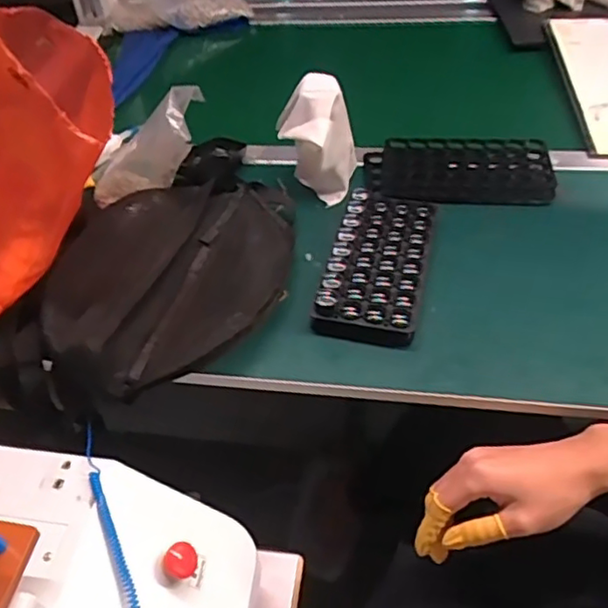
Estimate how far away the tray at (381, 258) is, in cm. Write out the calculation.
Opposite edges: (392, 198), (360, 342)
True size ≈ 15.4 cm
Size in pixels = sqrt((392 - 360)^2 + (342 - 198)^2) = 148 px
Focal length ≈ 610 px
Distance from the camera = focal length * true size / size in pixels = 610 * 15.4 / 148 = 63.5 cm
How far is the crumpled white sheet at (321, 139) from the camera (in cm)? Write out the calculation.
Opposite edges: (304, 74), (334, 205)
True size ≈ 15.7 cm
Size in pixels = sqrt((334 - 304)^2 + (205 - 74)^2) = 134 px
Distance from the camera = focal length * true size / size in pixels = 610 * 15.7 / 134 = 71.5 cm
